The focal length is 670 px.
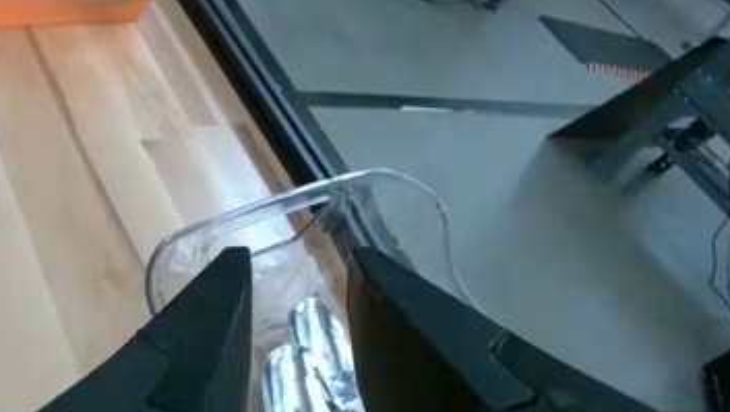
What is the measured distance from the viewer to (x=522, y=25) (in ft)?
12.451

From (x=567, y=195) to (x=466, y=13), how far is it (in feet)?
4.028

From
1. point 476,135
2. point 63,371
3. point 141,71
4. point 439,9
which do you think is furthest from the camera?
point 439,9

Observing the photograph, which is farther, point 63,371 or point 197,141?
point 197,141

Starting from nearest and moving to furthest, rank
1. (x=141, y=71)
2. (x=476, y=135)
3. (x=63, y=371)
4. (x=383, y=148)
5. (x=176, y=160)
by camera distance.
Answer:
(x=63, y=371)
(x=176, y=160)
(x=141, y=71)
(x=383, y=148)
(x=476, y=135)

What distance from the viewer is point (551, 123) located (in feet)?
10.242

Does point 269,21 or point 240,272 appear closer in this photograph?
point 240,272

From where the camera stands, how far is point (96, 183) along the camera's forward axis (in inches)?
13.92

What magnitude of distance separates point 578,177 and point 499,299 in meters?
1.023

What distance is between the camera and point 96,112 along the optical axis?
38.9 centimetres

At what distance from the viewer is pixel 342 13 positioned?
2740 millimetres

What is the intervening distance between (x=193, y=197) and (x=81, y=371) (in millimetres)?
133

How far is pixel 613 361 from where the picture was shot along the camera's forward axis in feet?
7.039

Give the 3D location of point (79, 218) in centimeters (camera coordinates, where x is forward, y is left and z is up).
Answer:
(33.3, 14.9, -0.7)

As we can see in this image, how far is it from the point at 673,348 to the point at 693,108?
896 millimetres

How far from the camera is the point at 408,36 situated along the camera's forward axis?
2.941 m

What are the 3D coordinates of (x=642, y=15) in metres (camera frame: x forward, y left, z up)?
(5.345, -2.043, 1.436)

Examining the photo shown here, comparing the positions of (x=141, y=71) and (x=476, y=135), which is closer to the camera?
(x=141, y=71)

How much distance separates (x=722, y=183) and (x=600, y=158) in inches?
17.46

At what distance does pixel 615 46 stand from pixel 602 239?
7.341 ft

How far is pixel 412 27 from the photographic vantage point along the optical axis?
3006mm

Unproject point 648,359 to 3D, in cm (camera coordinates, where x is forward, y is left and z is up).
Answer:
(225.5, -85.1, -46.4)

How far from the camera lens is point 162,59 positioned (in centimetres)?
46.0
